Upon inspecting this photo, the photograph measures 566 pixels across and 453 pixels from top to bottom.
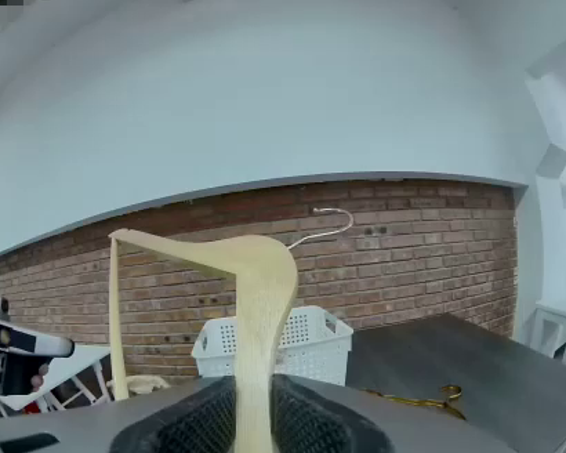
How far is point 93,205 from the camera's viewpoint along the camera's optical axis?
29.36 inches

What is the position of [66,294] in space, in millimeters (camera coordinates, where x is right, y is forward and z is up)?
(-1265, 802, -337)

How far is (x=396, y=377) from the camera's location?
19.02 inches

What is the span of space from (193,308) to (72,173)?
0.935 meters

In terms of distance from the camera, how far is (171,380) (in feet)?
2.574

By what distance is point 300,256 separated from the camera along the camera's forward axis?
0.905 m

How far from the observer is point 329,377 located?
0.384m

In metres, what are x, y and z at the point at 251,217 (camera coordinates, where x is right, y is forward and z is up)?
(-0.135, 0.915, 0.041)

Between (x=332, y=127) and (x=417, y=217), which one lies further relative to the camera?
(x=417, y=217)

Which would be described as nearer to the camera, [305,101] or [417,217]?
[305,101]

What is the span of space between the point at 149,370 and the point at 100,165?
1.071 m

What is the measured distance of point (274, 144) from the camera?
32.05 inches

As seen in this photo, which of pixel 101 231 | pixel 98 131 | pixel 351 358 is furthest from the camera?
pixel 101 231

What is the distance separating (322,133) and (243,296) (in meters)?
0.839

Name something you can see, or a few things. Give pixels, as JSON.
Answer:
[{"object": "hanger", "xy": [260, 325]}]

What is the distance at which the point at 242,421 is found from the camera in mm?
81

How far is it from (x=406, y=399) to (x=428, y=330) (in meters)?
0.489

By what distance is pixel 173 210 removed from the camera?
2.957ft
